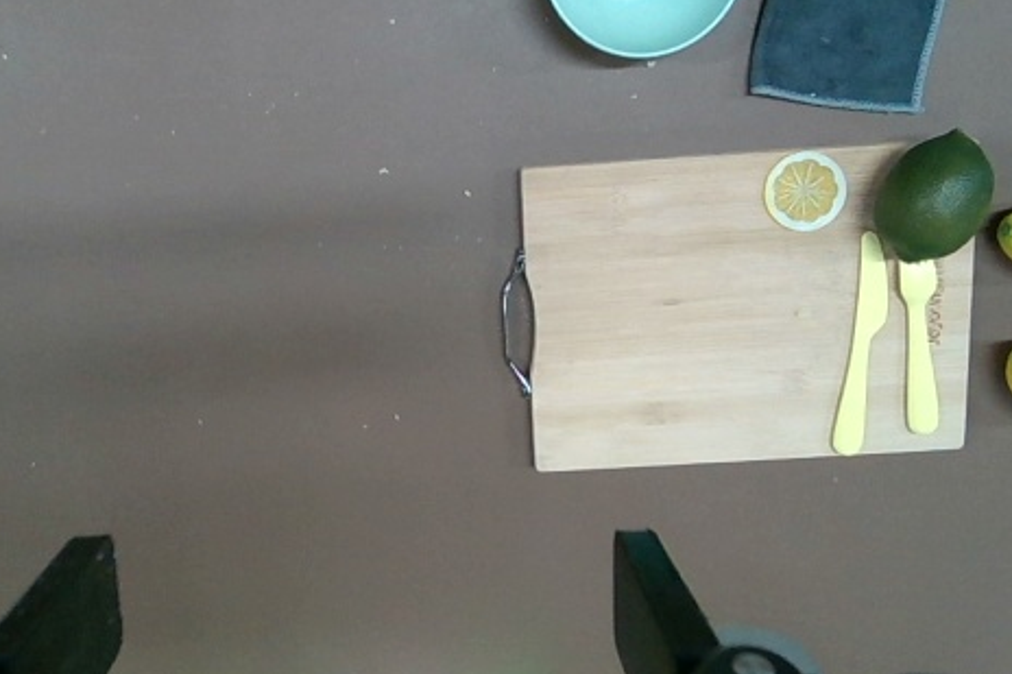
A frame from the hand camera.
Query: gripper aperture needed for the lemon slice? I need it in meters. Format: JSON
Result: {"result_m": 0.058}
